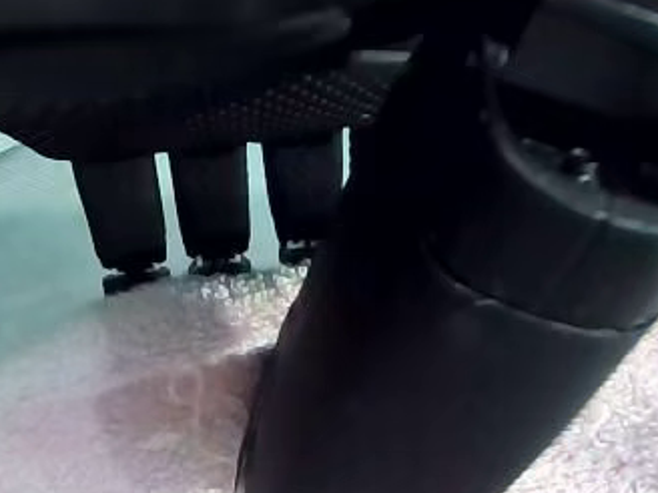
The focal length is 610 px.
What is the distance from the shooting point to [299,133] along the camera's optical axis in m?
0.087

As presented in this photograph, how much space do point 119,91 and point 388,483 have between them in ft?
0.183

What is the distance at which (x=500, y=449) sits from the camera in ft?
0.221

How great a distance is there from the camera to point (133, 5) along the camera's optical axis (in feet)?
0.185

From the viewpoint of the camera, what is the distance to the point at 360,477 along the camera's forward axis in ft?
0.236

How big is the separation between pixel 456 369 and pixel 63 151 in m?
0.062

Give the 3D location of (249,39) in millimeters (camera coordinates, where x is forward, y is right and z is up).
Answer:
(63, -8, 20)

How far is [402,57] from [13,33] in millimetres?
39

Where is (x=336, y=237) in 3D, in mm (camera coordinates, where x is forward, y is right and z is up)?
(66, 1, 1)

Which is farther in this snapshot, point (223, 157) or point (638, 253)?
point (223, 157)

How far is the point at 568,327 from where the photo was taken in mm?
59

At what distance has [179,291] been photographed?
112 mm

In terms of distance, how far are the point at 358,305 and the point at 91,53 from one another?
0.038 m

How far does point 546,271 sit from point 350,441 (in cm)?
3.0

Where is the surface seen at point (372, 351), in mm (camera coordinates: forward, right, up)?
(66, 5, -11)

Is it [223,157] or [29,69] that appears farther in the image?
[223,157]

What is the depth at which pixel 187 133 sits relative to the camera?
0.083 meters

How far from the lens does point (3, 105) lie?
71mm

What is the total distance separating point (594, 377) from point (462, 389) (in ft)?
0.044

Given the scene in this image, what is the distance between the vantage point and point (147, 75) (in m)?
0.069
